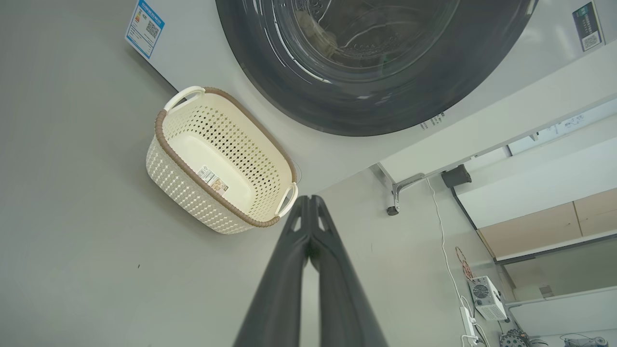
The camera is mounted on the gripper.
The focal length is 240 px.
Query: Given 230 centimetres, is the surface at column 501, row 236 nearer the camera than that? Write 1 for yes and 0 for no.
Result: 0
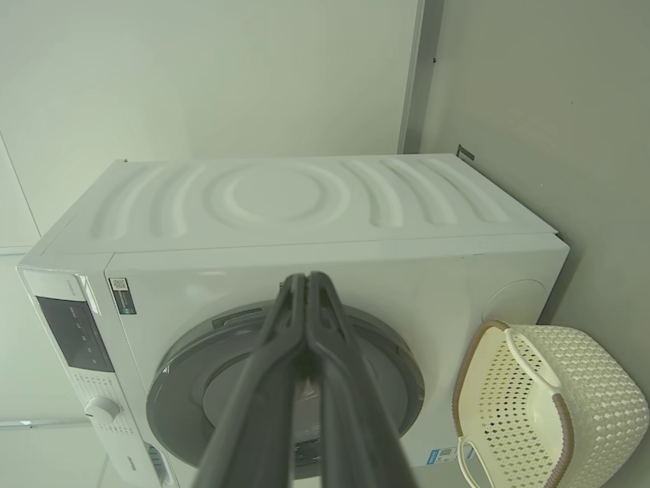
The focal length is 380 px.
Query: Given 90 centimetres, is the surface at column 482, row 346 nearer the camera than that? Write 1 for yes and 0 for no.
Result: 1
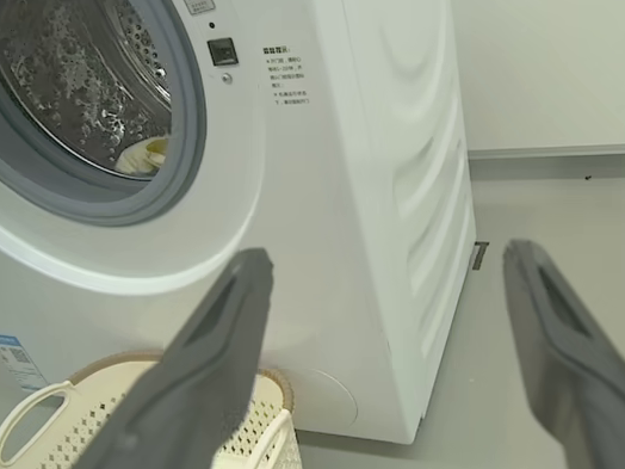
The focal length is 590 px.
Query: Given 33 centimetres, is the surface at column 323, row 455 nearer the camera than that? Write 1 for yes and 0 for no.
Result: 0
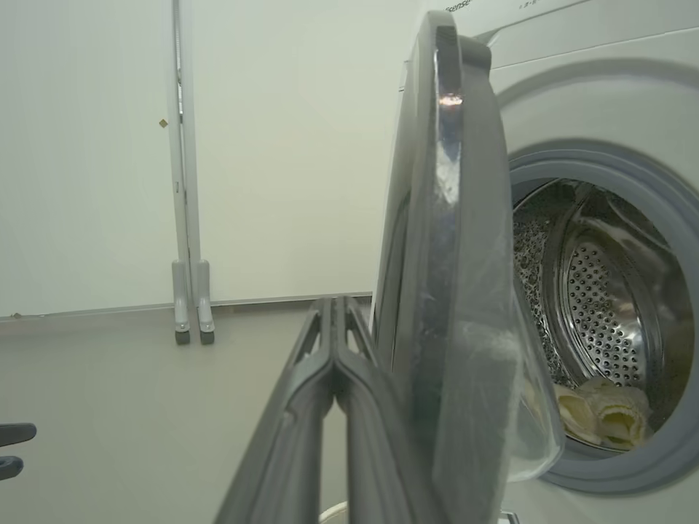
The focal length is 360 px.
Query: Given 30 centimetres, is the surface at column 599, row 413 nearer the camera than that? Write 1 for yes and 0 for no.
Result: 0
